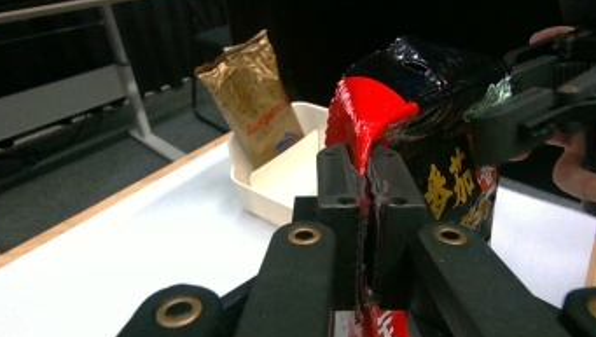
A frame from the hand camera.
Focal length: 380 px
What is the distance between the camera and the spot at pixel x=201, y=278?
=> Estimated at 394 millimeters.
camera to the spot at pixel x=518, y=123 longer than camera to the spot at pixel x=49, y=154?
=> no
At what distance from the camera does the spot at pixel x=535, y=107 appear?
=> It's 152 millimeters away.
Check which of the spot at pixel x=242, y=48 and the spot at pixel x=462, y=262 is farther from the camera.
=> The spot at pixel x=242, y=48 is more distant.
